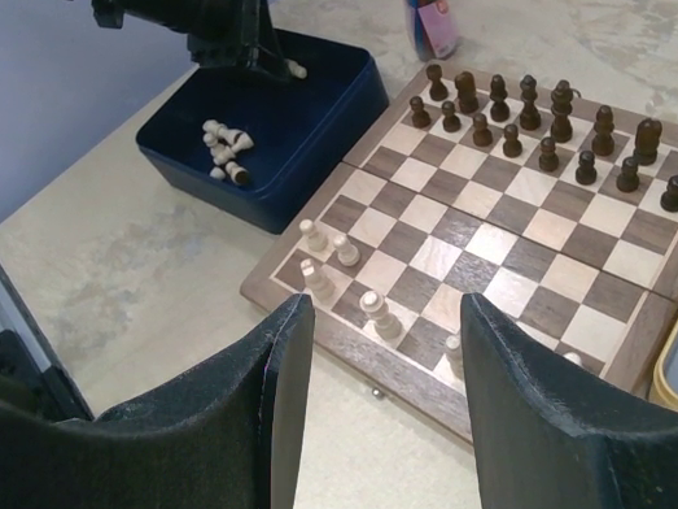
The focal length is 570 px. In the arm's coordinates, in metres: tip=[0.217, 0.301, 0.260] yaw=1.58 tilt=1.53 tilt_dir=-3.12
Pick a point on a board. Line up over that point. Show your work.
Board: at (459, 218)
Where the gripper would land: (494, 502)
Error right in the image ≈ -0.002 m
Error up in the image ≈ 0.195 m
Image right, in the arm's axes = (cos(yaw), sin(yaw)) = (cos(1.58), sin(1.58)) = (-0.009, 1.000)
Image up, in the arm's axes = (-sin(yaw), cos(yaw)) = (-1.000, -0.009)
Move = error right × image right + error up × image up = -0.002 × (-0.009, 1.000) + 0.195 × (-1.000, -0.009) = (-0.195, -0.004) m
Target = tip + move = (0.217, 0.301) + (-0.195, -0.004) = (0.022, 0.297) m
Distance to move = √((-0.195)² + (-0.004)²) = 0.195 m
Lined up to begin with (within 0.02 m)? 0.195 ≥ 0.02, so no
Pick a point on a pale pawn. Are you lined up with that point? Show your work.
Pale pawn: at (386, 325)
Where the gripper would land: (494, 502)
Error right in the image ≈ -0.057 m
Error up in the image ≈ 0.109 m
Image right, in the arm's axes = (cos(yaw), sin(yaw)) = (cos(1.58), sin(1.58)) = (-0.009, 1.000)
Image up, in the arm's axes = (-sin(yaw), cos(yaw)) = (-1.000, -0.009)
Move = error right × image right + error up × image up = -0.057 × (-0.009, 1.000) + 0.109 × (-1.000, -0.009) = (-0.108, -0.058) m
Target = tip + move = (0.217, 0.301) + (-0.108, -0.058) = (0.109, 0.243) m
Distance to move = √((-0.108)² + (-0.058)²) = 0.123 m
Lined up (within 0.02 m)? 0.123 ≥ 0.02, so no
